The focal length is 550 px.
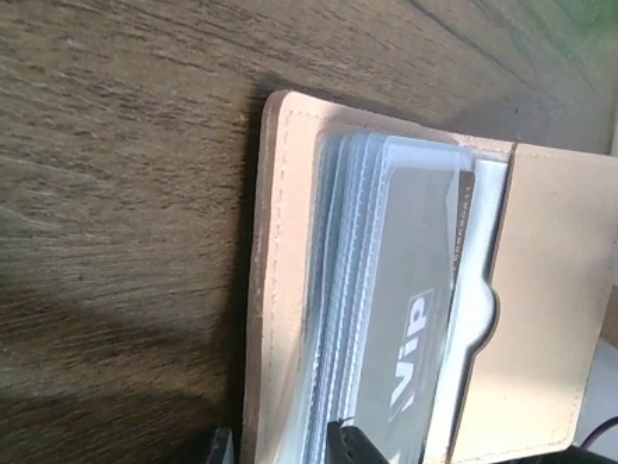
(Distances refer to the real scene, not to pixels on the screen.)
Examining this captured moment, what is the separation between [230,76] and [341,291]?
4.2 cm

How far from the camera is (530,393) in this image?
0.18 meters

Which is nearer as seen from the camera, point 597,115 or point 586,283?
point 586,283

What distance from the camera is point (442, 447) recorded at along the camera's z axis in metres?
0.17

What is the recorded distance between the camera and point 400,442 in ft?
0.44

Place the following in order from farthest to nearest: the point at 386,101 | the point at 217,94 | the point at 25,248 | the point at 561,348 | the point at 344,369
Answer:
the point at 561,348, the point at 386,101, the point at 344,369, the point at 217,94, the point at 25,248

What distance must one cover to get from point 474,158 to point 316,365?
82mm

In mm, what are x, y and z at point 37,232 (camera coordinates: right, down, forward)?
(-31, 0, 61)

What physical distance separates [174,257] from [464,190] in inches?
3.48

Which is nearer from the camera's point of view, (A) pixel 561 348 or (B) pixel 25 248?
(B) pixel 25 248

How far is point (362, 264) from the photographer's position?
0.335 feet

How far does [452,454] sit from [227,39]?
0.464ft

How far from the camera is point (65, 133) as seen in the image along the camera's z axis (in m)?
0.06

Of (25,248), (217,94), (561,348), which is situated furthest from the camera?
(561,348)

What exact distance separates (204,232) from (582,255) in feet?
0.50

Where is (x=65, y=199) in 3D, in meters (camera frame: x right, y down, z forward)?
(-0.029, -0.004, 0.063)

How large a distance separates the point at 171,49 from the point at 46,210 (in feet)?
0.09

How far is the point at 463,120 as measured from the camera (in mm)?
167

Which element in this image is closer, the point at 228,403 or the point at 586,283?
the point at 228,403

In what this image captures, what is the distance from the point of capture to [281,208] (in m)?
0.09

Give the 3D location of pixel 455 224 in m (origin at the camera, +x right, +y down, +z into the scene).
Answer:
(0.036, -0.002, 0.139)

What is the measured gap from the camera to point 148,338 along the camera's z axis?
0.256 ft

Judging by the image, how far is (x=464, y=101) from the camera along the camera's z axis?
16.5 centimetres
